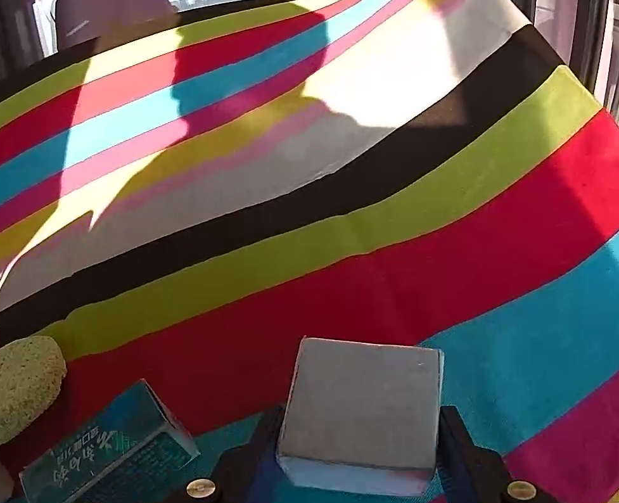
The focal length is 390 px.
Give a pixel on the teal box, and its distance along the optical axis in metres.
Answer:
[106, 457], 0.105 metres

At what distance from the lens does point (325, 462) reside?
0.290 feet

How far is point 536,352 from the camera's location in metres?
0.150

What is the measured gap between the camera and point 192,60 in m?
0.403

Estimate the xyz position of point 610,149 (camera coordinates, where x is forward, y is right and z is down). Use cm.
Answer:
(19.0, 18.7, -7.5)

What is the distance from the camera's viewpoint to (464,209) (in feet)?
0.750

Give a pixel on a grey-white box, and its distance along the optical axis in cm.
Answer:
(363, 412), 9.7 cm

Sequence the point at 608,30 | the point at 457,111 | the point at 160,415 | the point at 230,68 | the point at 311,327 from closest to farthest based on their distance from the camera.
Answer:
the point at 160,415
the point at 311,327
the point at 457,111
the point at 230,68
the point at 608,30

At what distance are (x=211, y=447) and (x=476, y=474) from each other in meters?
0.104

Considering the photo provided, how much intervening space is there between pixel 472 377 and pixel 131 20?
66.9 cm

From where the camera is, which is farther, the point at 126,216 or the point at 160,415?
the point at 126,216

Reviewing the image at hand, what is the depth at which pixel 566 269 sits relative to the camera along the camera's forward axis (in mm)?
186

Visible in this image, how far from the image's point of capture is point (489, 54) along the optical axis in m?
0.242

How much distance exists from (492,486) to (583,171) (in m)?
0.212

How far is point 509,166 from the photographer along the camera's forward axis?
0.736ft

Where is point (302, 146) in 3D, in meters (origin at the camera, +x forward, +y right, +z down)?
(0.301, -0.007, -0.083)

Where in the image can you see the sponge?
(8, 390)

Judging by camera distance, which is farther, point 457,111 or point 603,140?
point 457,111

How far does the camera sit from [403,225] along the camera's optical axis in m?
0.231

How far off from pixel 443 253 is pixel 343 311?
69mm
